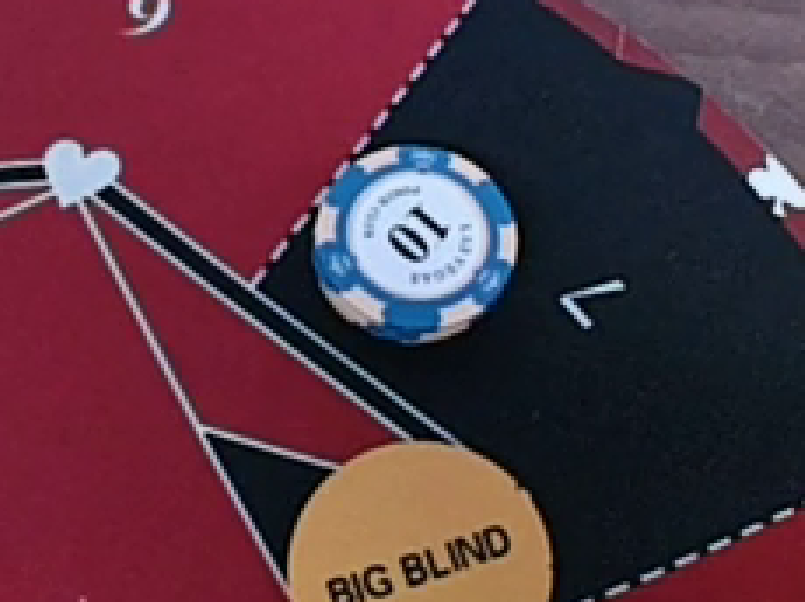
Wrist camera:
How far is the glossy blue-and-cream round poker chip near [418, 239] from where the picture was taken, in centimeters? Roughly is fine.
approximately 23 centimeters

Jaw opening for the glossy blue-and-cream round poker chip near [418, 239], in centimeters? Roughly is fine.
approximately 4 centimeters

